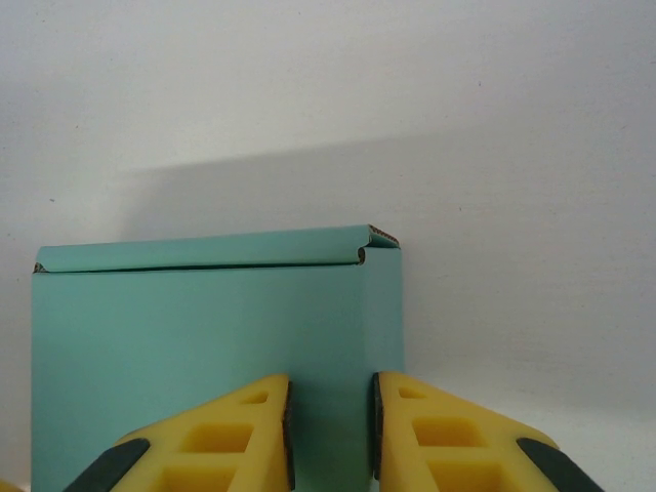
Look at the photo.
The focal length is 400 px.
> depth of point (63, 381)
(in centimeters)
About 11 centimeters.
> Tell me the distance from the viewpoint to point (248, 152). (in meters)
Its depth is about 0.14 meters.
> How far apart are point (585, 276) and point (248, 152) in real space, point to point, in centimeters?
It's about 11 centimeters.
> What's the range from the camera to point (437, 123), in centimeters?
Maybe 12 centimeters.
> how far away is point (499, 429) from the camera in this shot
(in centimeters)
I'd estimate 7 centimeters.
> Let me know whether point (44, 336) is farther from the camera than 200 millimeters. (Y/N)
N
